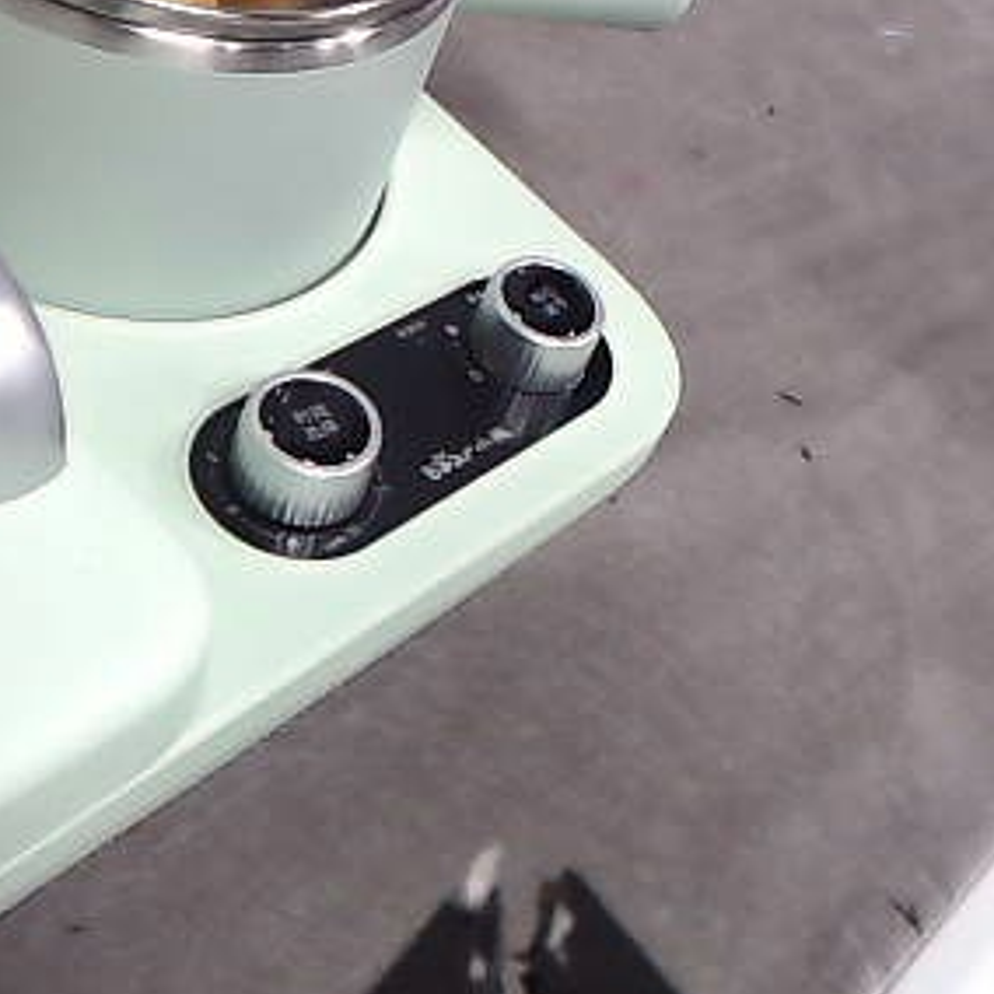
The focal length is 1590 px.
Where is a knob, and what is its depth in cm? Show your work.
Position in the image: (309, 432)
Edges: (306, 372), (306, 526)
Size in the image = 526 - 372 = 154 px
Physical size ≈ 3.7 cm
Depth = focal length * physical size / size in the image = 1590 * 3.7 / 154 = 38.2 cm
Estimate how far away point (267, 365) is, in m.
0.40
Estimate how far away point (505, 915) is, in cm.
39.4
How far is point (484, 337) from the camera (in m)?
0.42
